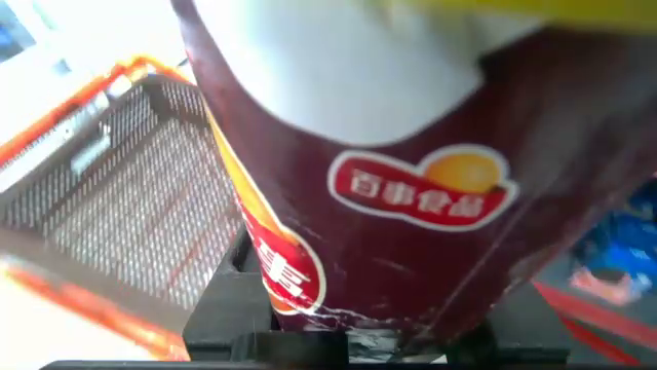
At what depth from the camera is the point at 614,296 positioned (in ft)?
2.284

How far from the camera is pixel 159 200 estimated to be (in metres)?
0.527

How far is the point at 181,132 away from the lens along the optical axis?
0.599 metres

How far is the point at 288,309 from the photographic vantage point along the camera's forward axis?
0.066 m

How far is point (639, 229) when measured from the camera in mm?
682

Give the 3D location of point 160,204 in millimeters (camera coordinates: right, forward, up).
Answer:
(-258, 525, -24)

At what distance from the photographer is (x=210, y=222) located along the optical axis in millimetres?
520

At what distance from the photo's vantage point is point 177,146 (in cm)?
58.6

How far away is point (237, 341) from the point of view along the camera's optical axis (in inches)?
2.67

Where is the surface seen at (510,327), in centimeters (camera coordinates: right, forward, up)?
(3.8, 7.1, -2.9)

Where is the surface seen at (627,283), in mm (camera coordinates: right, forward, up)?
(583, 661, -184)

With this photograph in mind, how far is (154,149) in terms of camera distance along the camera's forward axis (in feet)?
1.895
